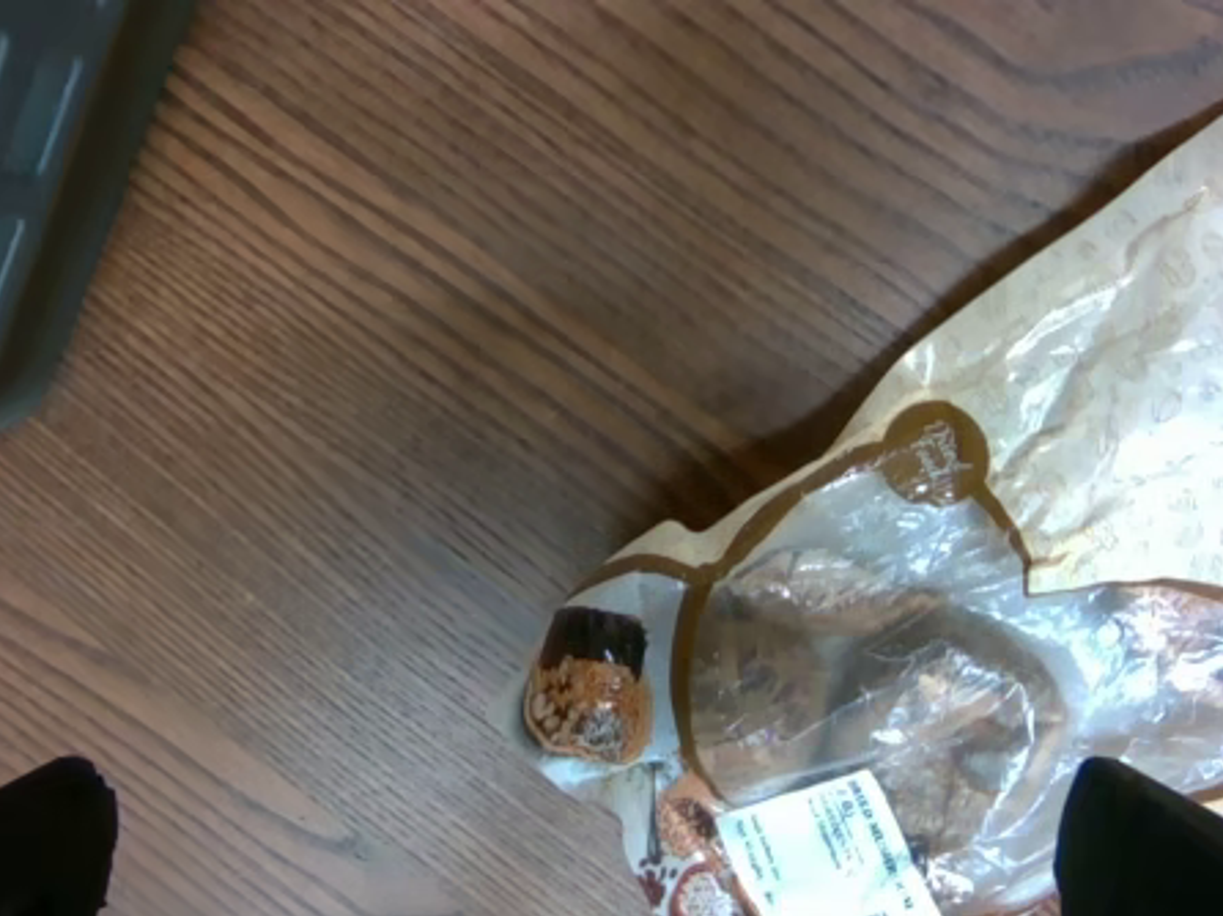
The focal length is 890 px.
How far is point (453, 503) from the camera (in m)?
0.239
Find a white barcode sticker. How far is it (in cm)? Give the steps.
Position in the image: (832, 881)
Endpoints: (759, 915), (902, 845)
Span in the image = sqrt((902 - 759)^2 + (915 - 845)^2) = 159 px
Physical span ≈ 3.8 cm
Depth = focal length * physical span / span in the image = 890 * 3.8 / 159 = 21.3 cm
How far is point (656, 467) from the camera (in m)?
0.226
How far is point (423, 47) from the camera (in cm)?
21.6
